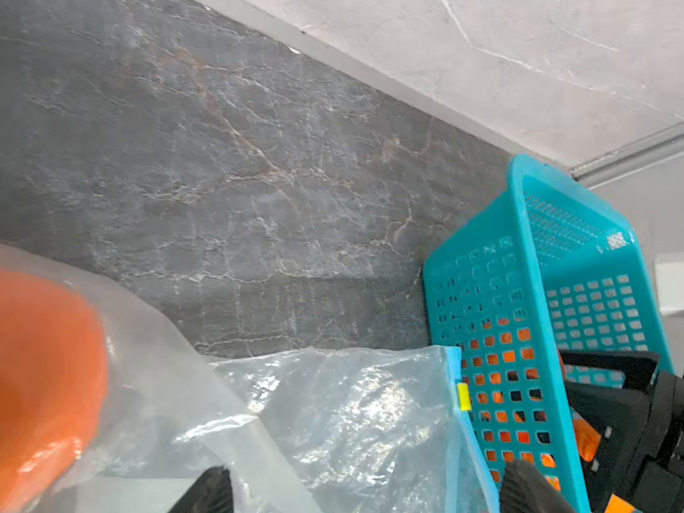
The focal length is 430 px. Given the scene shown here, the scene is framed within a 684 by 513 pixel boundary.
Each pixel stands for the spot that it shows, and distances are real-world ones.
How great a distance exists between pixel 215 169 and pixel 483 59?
301 millimetres

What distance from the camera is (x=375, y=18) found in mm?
347

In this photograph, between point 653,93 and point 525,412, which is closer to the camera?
point 525,412

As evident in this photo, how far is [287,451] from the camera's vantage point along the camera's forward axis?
8.80 inches

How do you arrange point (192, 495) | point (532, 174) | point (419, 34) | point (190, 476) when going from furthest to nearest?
point (419, 34)
point (532, 174)
point (190, 476)
point (192, 495)

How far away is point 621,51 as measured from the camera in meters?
0.428

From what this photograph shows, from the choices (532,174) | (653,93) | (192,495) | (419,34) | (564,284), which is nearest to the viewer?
(192,495)

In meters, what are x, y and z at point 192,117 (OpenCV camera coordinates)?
(-0.081, -0.072, 0.242)

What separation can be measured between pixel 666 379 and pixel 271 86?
0.290 m

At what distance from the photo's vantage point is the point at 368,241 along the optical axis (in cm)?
31.0

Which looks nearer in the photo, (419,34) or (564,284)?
(419,34)

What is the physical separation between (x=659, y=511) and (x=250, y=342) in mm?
222

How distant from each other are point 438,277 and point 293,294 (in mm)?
118

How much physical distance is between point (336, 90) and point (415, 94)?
0.107m

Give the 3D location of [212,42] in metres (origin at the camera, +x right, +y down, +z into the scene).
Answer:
(-0.077, -0.122, 0.265)

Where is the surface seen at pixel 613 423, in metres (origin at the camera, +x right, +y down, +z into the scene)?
(0.142, 0.081, 0.217)

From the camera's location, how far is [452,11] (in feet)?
1.144

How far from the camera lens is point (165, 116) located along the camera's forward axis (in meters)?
0.232

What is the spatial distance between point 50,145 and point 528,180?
260mm

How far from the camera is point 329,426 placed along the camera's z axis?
0.792 ft

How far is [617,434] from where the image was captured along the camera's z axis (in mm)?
215

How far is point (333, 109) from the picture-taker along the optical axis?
32.1 cm

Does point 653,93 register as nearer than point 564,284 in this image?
No
